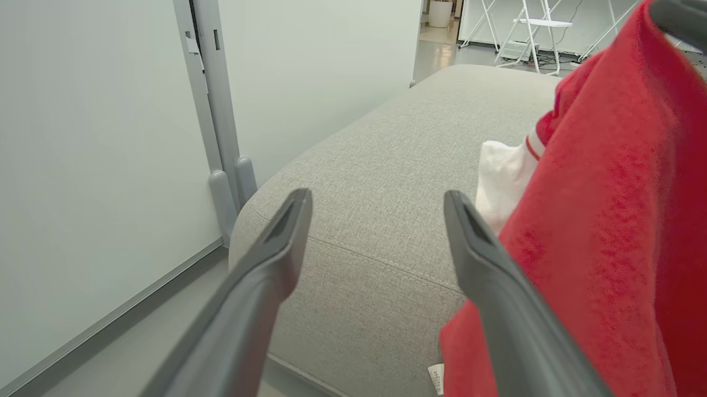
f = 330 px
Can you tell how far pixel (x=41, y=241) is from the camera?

roughly 45.3 cm

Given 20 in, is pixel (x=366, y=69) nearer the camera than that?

no

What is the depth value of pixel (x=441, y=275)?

roughly 32.1 cm

